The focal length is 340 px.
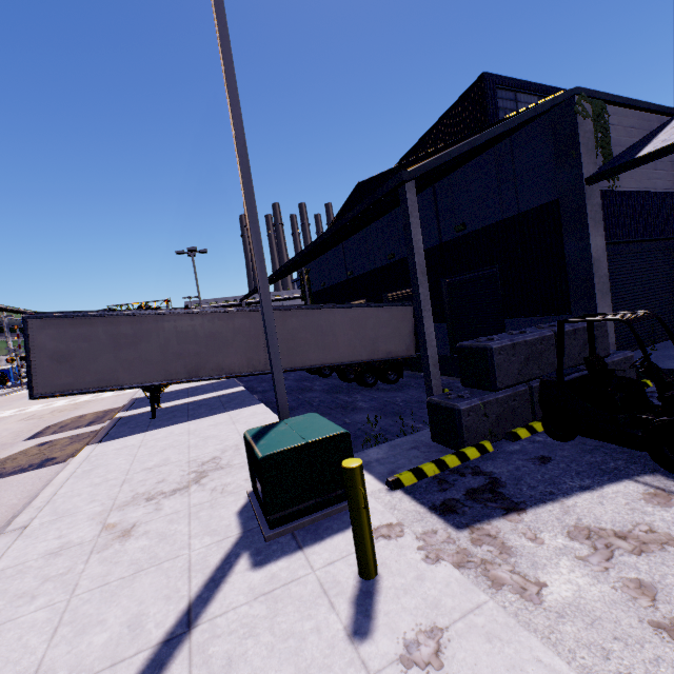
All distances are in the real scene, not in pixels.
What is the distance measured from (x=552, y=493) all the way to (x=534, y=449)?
58.1 inches

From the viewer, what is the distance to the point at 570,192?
9.55m

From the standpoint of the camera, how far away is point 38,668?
9.84ft

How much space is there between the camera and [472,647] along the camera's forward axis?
8.61ft

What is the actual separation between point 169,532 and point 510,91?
56.2ft

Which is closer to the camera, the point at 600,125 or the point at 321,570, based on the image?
the point at 321,570

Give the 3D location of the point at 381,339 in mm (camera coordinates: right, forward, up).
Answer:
(2160, 16266, -127)

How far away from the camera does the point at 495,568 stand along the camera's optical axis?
3.53 metres

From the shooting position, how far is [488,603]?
2.97 metres

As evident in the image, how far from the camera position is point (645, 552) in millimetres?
3447

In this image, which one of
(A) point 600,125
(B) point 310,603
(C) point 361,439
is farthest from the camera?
(A) point 600,125

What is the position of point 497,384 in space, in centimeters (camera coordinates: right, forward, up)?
(320, 671, -95)

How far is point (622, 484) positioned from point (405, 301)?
504 inches

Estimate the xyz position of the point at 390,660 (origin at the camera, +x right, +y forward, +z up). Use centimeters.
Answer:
(41, 261, -251)

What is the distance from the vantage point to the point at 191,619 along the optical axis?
10.7ft

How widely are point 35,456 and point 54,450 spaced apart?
19.4 inches

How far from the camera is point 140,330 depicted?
40.0ft

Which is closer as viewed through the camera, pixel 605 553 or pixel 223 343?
pixel 605 553

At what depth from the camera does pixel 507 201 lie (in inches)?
455

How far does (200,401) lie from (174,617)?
11.9 m

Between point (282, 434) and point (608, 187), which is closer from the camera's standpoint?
point (282, 434)

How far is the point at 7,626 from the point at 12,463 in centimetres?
944

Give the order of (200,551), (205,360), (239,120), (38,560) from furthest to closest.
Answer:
(205,360), (239,120), (38,560), (200,551)
